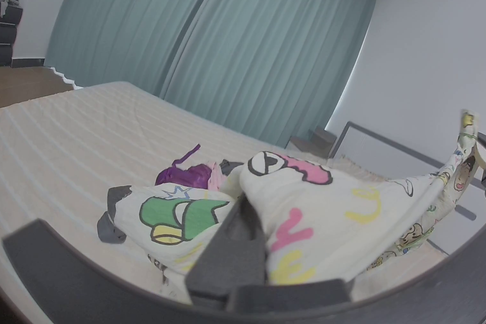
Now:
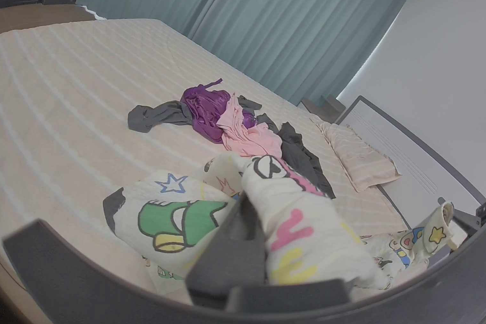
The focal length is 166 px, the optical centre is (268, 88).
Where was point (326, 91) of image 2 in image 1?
[313, 124]
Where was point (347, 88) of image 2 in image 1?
[334, 115]
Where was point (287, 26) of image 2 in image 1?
[261, 67]
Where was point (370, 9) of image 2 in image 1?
[339, 33]
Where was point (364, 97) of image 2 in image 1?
[353, 122]
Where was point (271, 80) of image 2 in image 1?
[254, 125]
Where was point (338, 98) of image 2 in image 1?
[326, 128]
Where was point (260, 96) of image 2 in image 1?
[246, 151]
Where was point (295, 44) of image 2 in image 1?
[272, 83]
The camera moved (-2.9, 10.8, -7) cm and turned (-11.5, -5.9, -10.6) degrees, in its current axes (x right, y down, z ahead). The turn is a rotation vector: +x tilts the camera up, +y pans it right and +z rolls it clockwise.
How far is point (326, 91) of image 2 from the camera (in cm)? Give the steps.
Match in image 1: (313, 124)
Lens distortion: small
With the camera's turn undone = (313, 124) rotated by (11.5, 5.9, 10.6) degrees = (326, 100)
Disparity in y = 100 − 91 = 9 px, too small to triangulate
Depth by eye ≈ 190.5 cm
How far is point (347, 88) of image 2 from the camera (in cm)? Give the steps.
Match in image 1: (334, 115)
Lens distortion: too large to triangulate
Depth by eye ≈ 184.7 cm
